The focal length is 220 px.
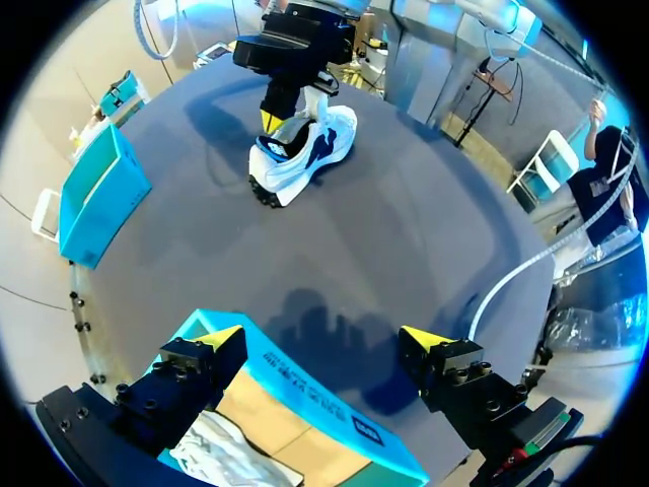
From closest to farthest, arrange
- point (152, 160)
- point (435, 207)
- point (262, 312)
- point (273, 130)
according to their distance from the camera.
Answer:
point (273, 130)
point (262, 312)
point (435, 207)
point (152, 160)

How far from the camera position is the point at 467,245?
37.5 cm

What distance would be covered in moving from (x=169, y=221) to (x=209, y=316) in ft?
0.989

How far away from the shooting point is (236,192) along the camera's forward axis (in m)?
0.399

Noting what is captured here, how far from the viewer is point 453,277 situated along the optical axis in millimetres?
353

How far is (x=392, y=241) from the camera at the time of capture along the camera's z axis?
372mm

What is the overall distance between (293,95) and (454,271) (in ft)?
1.311

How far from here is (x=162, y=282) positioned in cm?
33.6

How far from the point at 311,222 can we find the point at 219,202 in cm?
19.5

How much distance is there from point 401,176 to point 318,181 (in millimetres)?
177

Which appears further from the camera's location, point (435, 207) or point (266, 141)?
point (435, 207)

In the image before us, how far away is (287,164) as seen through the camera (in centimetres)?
31.9

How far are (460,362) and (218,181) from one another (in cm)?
48.3

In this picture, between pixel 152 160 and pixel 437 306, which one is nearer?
pixel 437 306

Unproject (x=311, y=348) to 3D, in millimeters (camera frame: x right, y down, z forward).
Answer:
(-17, 158, 314)

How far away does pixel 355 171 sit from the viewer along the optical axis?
1.374ft

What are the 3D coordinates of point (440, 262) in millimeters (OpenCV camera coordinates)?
(223, 26, 362)

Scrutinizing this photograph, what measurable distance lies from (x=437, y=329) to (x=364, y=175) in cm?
33.0

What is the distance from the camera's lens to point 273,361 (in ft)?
0.778

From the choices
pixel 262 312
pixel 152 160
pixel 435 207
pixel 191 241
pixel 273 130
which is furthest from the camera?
pixel 152 160

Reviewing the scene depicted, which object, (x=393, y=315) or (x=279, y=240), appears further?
(x=279, y=240)

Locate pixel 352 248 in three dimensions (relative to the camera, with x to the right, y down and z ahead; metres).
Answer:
(0.051, -0.001, 0.367)

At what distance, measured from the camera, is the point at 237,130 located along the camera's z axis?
46.0cm
